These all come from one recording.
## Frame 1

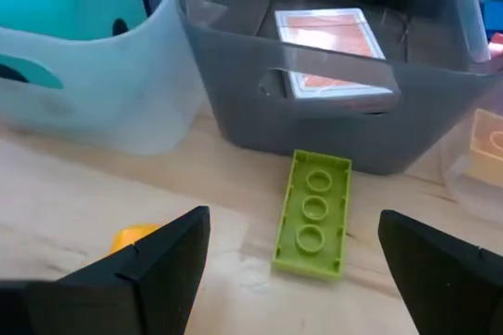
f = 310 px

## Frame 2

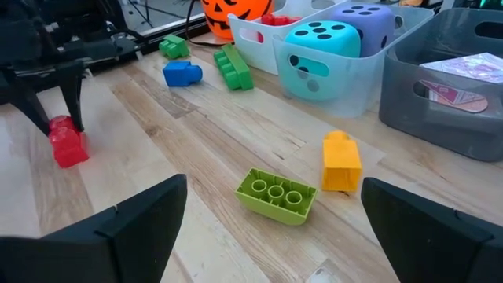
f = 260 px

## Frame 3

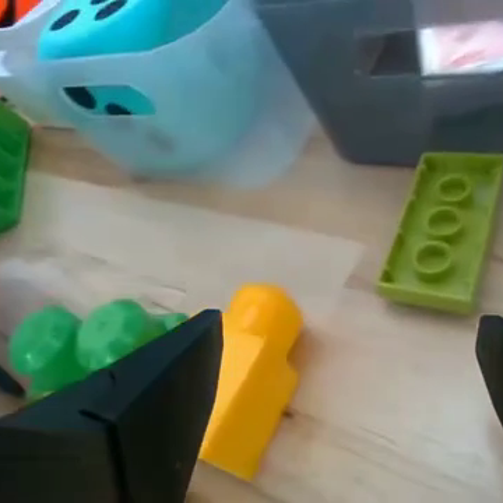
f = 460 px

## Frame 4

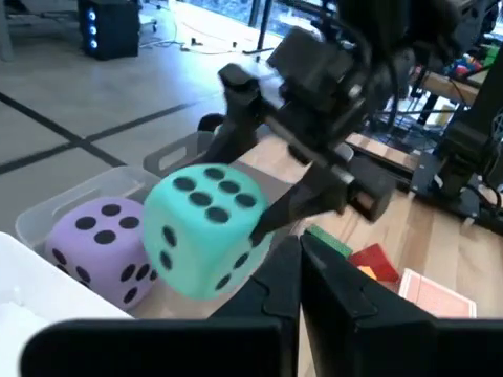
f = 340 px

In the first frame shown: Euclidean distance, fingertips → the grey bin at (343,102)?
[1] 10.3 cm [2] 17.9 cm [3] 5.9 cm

[3] 5.9 cm

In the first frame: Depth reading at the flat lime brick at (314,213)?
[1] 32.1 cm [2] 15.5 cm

[2] 15.5 cm

